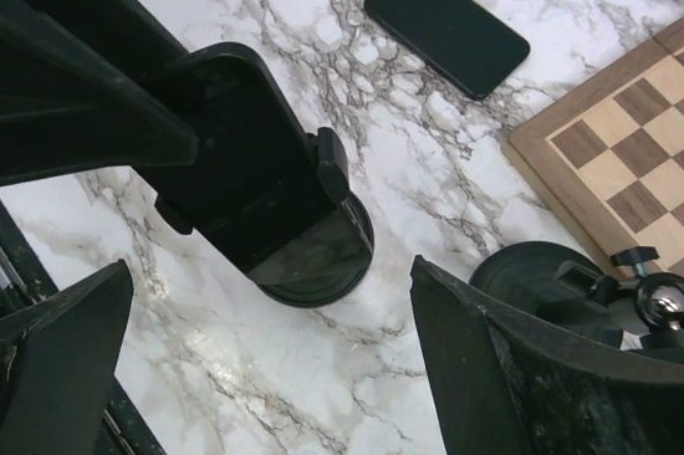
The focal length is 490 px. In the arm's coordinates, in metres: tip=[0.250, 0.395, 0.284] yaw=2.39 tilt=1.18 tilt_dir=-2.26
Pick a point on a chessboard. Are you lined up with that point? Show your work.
Chessboard: pixel (600, 153)
Going straight down, the gripper lands at: (331, 329)
Gap right in the picture ≈ 0.214 m
Gap up in the picture ≈ 0.126 m
Picture right, in the arm's axes = (cos(yaw), sin(yaw)) = (cos(2.39), sin(2.39)) = (-0.731, 0.683)
Picture up, in the arm's axes = (-sin(yaw), cos(yaw)) = (-0.683, -0.731)
Move = gap right × picture right + gap up × picture up = 0.214 × (-0.731, 0.683) + 0.126 × (-0.683, -0.731) = (-0.242, 0.054) m
New position = tip + move = (0.250, 0.395) + (-0.242, 0.054) = (0.008, 0.449) m
Distance to move = √((-0.242)² + 0.054²) = 0.248 m
Lined up (within 0.02 m)? 0.248 ≥ 0.02, so no
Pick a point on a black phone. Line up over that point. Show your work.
Black phone: pixel (442, 25)
Going straight down, the gripper lands at: (331, 329)
Gap right in the picture ≈ 0.111 m
Gap up in the picture ≈ 0.265 m
Picture right, in the arm's axes = (cos(yaw), sin(yaw)) = (cos(2.39), sin(2.39)) = (-0.731, 0.683)
Picture up, in the arm's axes = (-sin(yaw), cos(yaw)) = (-0.683, -0.731)
Move = gap right × picture right + gap up × picture up = 0.111 × (-0.731, 0.683) + 0.265 × (-0.683, -0.731) = (-0.262, -0.118) m
New position = tip + move = (0.250, 0.395) + (-0.262, -0.118) = (-0.012, 0.277) m
Distance to move = √((-0.262)² + (-0.118)²) = 0.287 m
Lined up before the move (within 0.02 m)? 0.287 ≥ 0.02, so no
